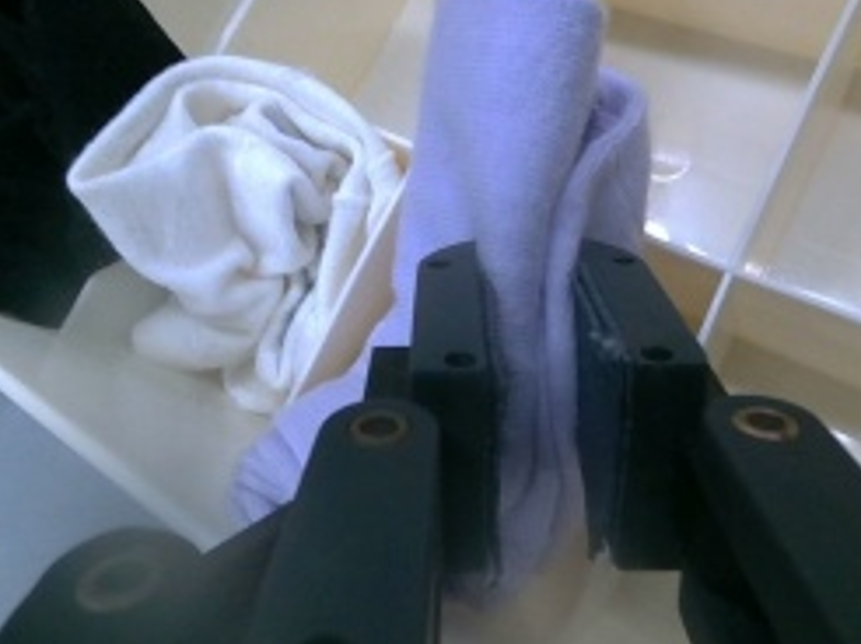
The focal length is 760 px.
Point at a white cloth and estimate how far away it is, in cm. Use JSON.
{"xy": [232, 183], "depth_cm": 14.3}
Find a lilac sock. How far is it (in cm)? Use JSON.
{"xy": [526, 180], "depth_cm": 9.2}
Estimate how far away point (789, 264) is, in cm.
15.6
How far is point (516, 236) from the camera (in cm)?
9.2
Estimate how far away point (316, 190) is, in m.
0.140
